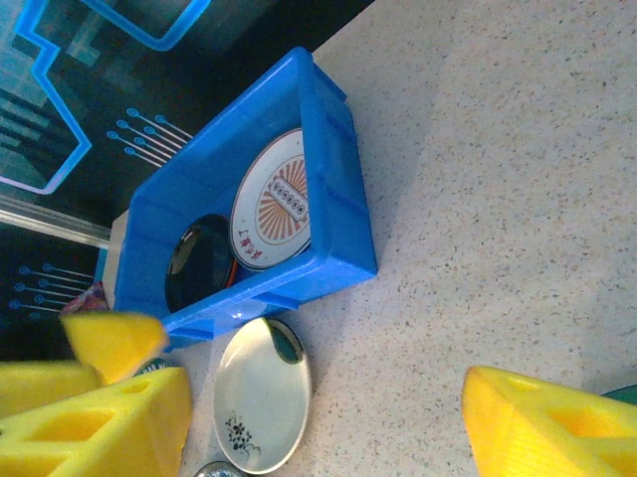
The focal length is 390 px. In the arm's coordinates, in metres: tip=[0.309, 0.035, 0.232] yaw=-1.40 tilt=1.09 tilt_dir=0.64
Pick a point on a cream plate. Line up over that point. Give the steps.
Cream plate: at (262, 390)
Spot straight below the gripper: (553, 412)
Offset right in the image ≈ -0.277 m
Offset up in the image ≈ 0.031 m
Image right, in the arm's axes = (cos(yaw), sin(yaw)) = (cos(-1.40), sin(-1.40)) = (0.170, -0.985)
Image up, in the arm's axes = (-sin(yaw), cos(yaw)) = (0.985, 0.170)
Move = offset right × image right + offset up × image up = -0.277 × (0.170, -0.985) + 0.031 × (0.985, 0.170) = (-0.017, 0.278) m
Goal = tip + move = (0.309, 0.035) + (-0.017, 0.278) = (0.292, 0.313) m
Distance to move = √((-0.017)² + 0.278²) = 0.279 m
Lined up to begin with (within 0.02 m)? 0.279 ≥ 0.02, so no
